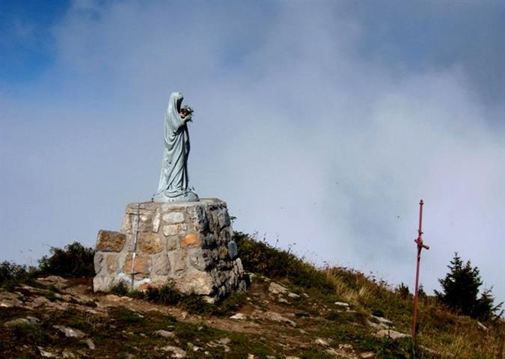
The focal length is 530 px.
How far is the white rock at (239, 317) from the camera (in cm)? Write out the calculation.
Edges: (229, 317), (246, 317)
True span ≈ 32.5 cm
Span in the image = 246 - 229 = 17 px
Distance = focal length * true span / span in the image = 530 * 32.5 / 17 = 1013.2 cm
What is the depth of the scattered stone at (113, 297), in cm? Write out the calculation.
Edges: (105, 296), (120, 298)
True span ≈ 27.5 cm
Span in the image = sqrt((120 - 105)^2 + (298 - 296)^2) = 15 px
Distance = focal length * true span / span in the image = 530 * 27.5 / 15 = 971.7 cm
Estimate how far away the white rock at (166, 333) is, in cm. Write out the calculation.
Edges: (155, 332), (175, 336)
True span ≈ 28.5 cm
Span in the image = sqrt((175 - 155)^2 + (336 - 332)^2) = 20 px
Distance = focal length * true span / span in the image = 530 * 28.5 / 20 = 755.2 cm
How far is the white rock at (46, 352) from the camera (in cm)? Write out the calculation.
Edges: (36, 348), (56, 357)
True span ≈ 24.3 cm
Span in the image = sqrt((56 - 36)^2 + (357 - 348)^2) = 22 px
Distance = focal length * true span / span in the image = 530 * 24.3 / 22 = 585.4 cm
